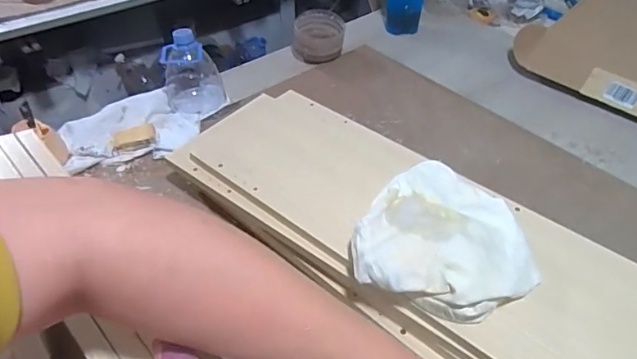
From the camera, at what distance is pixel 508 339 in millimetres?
436

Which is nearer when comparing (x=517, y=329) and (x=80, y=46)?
(x=517, y=329)

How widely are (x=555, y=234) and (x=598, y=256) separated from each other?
0.156 ft

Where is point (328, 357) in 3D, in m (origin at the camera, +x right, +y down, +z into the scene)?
(0.006, 0.097, 0.254)

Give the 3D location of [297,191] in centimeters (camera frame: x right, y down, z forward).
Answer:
(-2.6, 1.5, 57.4)

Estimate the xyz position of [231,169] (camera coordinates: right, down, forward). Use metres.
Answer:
(-0.112, -0.013, 0.598)

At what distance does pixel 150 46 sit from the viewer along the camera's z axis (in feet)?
5.852

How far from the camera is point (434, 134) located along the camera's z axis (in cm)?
76.9

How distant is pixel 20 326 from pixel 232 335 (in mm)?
97

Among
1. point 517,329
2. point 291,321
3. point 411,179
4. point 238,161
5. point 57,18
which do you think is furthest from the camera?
point 57,18

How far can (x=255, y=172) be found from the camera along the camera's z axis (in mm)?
598

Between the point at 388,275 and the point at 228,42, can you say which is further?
the point at 228,42

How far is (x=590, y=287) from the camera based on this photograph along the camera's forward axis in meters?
0.474

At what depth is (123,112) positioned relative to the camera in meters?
0.786

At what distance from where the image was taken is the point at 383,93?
0.853 metres

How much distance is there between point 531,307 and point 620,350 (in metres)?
0.081

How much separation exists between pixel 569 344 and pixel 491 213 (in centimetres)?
14.2

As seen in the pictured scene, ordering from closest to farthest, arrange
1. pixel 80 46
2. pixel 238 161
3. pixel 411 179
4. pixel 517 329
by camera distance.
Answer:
pixel 517 329
pixel 411 179
pixel 238 161
pixel 80 46

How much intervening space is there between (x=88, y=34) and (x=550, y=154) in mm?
1616

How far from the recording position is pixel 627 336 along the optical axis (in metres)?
0.439

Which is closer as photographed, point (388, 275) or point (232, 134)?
point (388, 275)

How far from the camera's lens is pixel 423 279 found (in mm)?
436

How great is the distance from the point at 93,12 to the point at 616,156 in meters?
1.261
